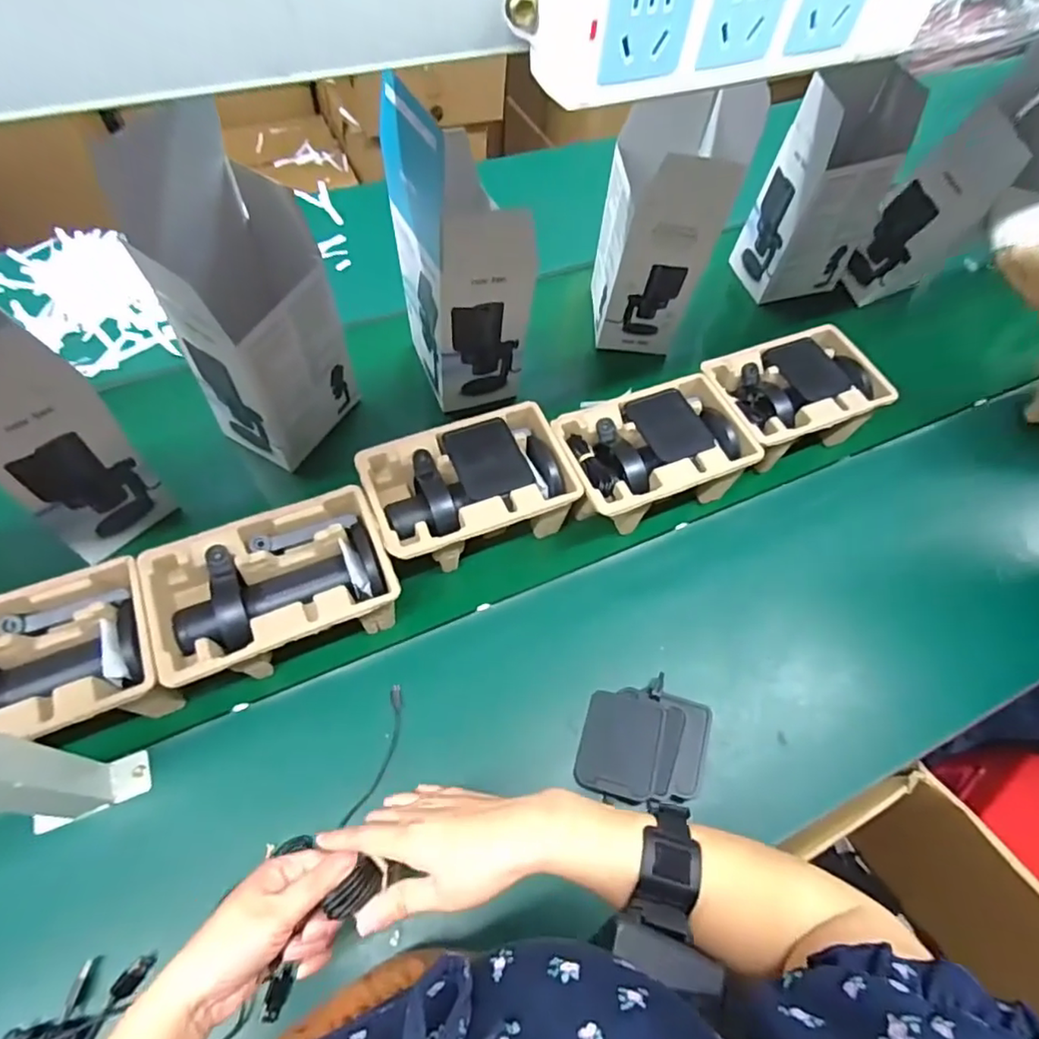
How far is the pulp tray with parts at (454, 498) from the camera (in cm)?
70.8
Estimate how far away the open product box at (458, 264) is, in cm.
72.4
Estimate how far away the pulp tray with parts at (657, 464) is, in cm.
75.9
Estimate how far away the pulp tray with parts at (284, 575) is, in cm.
62.1
